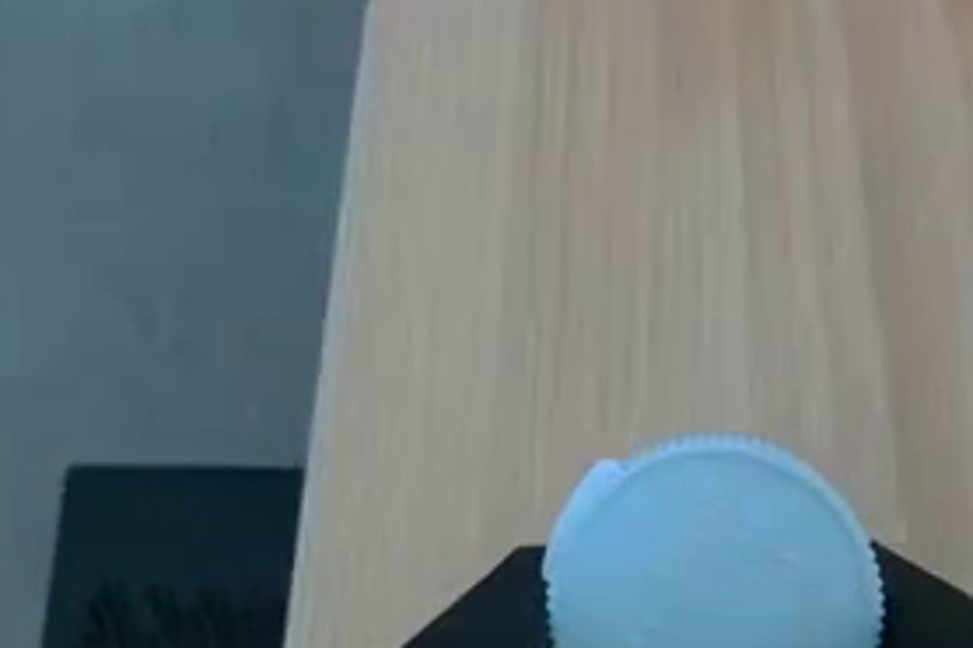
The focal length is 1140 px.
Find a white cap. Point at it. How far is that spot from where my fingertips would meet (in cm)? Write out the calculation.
Where the fingertips would meet: pixel (690, 598), depth ≈ 11.0 cm
White cap: pixel (708, 562), depth ≈ 8.9 cm
Ahead = object depth - fingertip depth = 8.9 - 11.0 = -2.1 cm
Right of the fingertips ≈ 0.0 cm
Down from the fingertips ≈ -0.6 cm
Total distance = √(ahead² + right² + down²) = √((-2.1)² + 0.0² + (-0.6)²) = 2.2 cm
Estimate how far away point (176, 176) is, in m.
1.318
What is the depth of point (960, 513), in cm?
16.0
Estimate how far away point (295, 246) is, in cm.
127.2
